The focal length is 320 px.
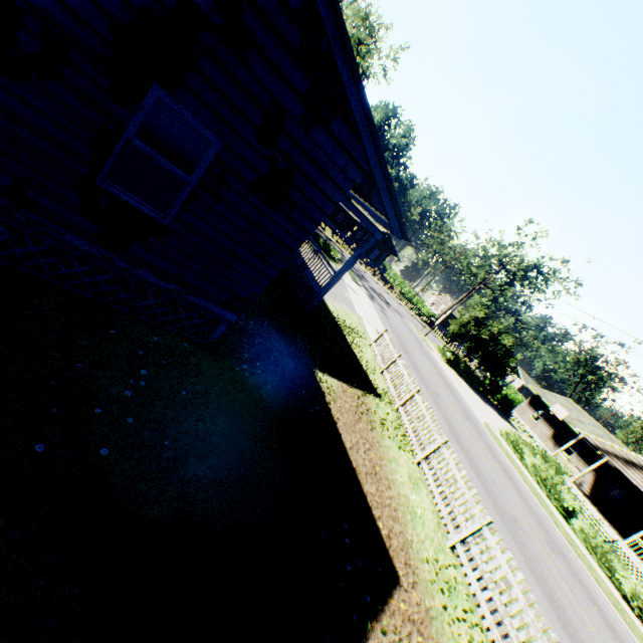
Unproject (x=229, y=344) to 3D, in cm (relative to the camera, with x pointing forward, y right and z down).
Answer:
(756, -216, 53)

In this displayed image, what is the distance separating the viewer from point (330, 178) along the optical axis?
554cm

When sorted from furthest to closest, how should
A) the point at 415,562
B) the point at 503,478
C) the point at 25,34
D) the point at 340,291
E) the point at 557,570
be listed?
the point at 340,291, the point at 503,478, the point at 557,570, the point at 415,562, the point at 25,34

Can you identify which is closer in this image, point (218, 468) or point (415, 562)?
point (218, 468)

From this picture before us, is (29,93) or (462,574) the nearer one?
(29,93)

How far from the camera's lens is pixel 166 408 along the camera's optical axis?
5031 mm

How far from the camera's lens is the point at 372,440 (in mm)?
9234

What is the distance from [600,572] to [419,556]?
1717 centimetres

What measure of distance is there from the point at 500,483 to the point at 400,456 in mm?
9303

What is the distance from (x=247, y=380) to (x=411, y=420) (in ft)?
22.8

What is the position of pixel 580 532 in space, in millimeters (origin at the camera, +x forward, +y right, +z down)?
(18547, 14924, 12200)

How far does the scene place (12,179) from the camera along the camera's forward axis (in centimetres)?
424

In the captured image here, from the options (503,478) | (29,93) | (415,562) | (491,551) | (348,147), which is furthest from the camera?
(503,478)

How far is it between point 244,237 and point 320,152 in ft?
6.28

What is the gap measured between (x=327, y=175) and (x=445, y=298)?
72.6m

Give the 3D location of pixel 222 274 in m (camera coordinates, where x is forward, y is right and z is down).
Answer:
(6.01, -1.85, -0.87)

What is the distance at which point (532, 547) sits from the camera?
12266 mm

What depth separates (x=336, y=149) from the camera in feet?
17.3

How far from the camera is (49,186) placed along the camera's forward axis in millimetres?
4406

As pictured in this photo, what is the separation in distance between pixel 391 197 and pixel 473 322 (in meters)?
33.6

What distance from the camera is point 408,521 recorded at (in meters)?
7.52

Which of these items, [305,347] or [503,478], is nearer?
[305,347]

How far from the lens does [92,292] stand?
5.56m
